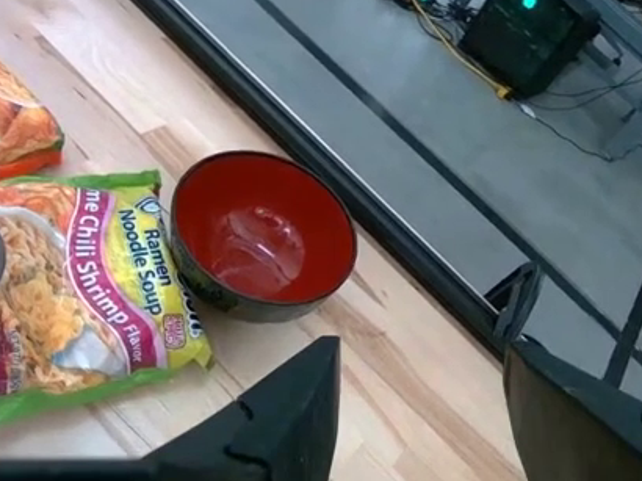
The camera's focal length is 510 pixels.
For the longest reach from an image edge to the green ramen pack, should the arm enter from the left or right edge? Answer in JSON. Answer: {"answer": "right"}
Should a centred tool travel towards or away from the left side of the frame to grab the green ramen pack? Answer in JSON. Answer: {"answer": "towards"}
